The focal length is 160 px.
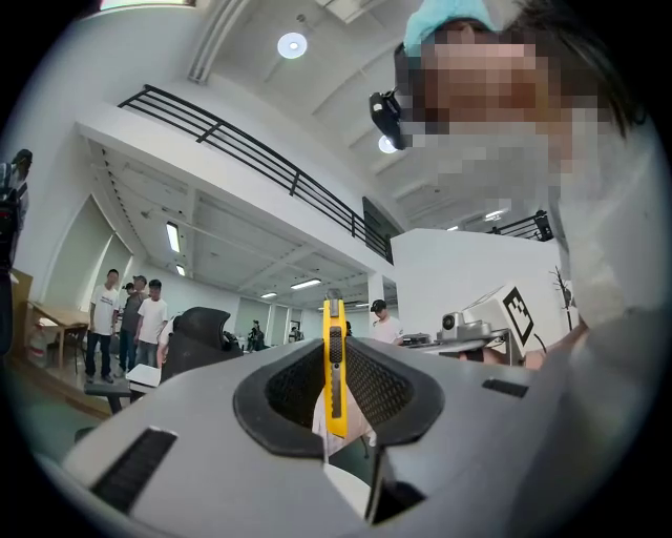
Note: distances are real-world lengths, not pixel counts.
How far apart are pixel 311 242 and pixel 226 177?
1.402 meters

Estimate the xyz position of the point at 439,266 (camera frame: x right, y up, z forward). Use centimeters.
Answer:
(242.8, -1.1, 326.9)

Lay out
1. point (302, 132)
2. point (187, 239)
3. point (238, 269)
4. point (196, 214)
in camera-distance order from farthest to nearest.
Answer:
point (238, 269) → point (302, 132) → point (187, 239) → point (196, 214)

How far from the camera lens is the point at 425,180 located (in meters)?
4.609

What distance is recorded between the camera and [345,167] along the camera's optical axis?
384.7 centimetres

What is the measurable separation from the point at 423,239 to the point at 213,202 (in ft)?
14.722

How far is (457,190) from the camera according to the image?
4.682 meters

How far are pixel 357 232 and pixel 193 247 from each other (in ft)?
12.558

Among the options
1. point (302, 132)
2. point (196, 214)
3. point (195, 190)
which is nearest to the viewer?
point (195, 190)

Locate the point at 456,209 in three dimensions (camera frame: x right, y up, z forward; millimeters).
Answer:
(5105, 2364, 5471)

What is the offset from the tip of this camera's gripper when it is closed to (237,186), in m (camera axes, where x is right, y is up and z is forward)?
(-1.106, 0.958, 1.418)

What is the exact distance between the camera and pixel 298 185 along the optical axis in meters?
2.521

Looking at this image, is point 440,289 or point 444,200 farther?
point 444,200

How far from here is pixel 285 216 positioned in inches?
75.69

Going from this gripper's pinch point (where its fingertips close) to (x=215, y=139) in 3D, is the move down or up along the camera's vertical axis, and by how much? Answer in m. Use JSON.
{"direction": "up", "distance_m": 1.805}

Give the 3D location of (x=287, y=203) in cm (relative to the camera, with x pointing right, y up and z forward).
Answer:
(-63.1, 83.8, 198.9)

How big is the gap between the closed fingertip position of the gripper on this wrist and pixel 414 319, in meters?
3.744

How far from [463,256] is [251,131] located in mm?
4877

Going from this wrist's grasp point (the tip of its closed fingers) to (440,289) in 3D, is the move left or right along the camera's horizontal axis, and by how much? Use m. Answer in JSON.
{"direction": "right", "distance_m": 2.317}

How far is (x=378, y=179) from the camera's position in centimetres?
483.3

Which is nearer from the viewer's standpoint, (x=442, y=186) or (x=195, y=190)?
(x=195, y=190)

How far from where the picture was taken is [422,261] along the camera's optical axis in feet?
11.772

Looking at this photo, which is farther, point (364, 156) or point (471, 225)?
point (471, 225)

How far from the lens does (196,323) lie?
23.62 inches

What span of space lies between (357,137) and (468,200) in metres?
4.949

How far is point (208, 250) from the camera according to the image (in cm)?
310.3

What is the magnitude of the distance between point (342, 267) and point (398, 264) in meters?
1.505
